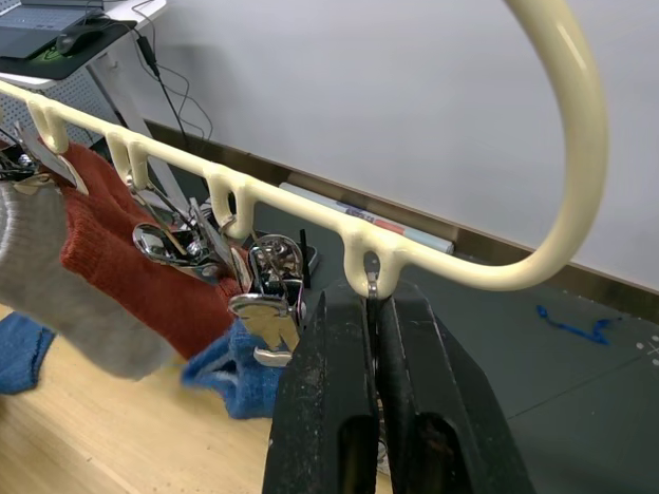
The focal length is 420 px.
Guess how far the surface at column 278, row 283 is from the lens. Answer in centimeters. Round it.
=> It's about 11 cm away.
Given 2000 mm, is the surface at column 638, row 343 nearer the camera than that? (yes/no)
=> Yes
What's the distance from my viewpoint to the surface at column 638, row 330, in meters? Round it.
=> I'd estimate 0.95 m.
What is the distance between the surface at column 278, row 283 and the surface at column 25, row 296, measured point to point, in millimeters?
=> That's roughly 162 mm.
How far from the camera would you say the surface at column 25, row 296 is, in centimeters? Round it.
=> Depth: 20 cm.
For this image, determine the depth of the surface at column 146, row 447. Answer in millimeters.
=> Around 300 mm.
